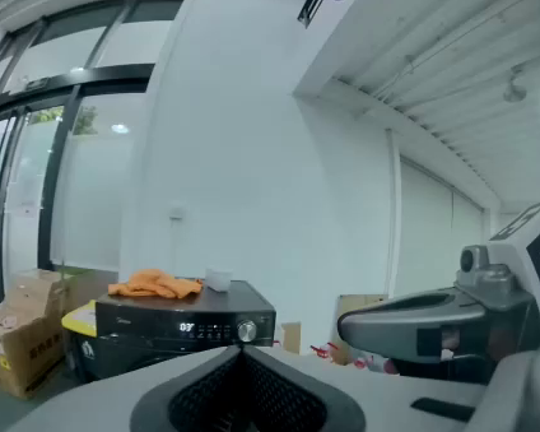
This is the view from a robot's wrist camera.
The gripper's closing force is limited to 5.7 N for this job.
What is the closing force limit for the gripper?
The gripper's closing force limit is 5.7 N.
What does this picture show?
A gripper's view of a white-walled room with a black appliance that has an orange cloth on top, cardboard boxes beside it, glass doors on the left and part of a grey and white robot on the right.
Q: distance between the dial at (x=246, y=331) and point (x=313, y=255)?
approx. 1.06 m
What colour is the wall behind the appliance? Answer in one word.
White
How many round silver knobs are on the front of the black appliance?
Just one
depth from camera for point (x=325, y=343)
approx. 1.45 m
